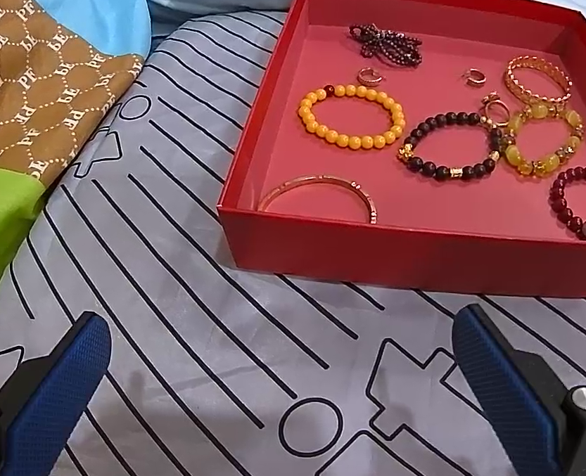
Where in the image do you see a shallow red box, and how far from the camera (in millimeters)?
(454, 254), 168 millimeters

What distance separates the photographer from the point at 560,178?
0.742ft

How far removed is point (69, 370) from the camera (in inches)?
3.21

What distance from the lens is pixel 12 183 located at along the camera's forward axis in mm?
218

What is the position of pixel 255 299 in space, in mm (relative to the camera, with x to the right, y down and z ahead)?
(-17, 29, 202)

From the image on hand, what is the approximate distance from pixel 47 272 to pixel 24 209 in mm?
45

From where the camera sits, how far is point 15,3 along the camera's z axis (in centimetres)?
24.9

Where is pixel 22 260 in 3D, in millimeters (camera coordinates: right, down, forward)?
(-154, 17, 214)

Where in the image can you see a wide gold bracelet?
(538,81)

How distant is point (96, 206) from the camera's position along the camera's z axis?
234 mm

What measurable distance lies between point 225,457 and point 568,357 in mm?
162

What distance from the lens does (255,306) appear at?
200 mm

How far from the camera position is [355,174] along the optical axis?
0.240 m

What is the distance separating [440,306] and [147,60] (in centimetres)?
29.6

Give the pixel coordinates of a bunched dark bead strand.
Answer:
(383,43)

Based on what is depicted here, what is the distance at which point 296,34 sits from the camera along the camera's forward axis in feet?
0.931

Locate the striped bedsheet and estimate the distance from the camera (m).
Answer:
[207, 433], 0.168 m

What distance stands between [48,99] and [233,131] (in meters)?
0.143

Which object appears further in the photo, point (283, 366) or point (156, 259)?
point (156, 259)

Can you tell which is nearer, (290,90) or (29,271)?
(29,271)

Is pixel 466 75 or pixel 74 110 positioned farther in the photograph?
pixel 466 75
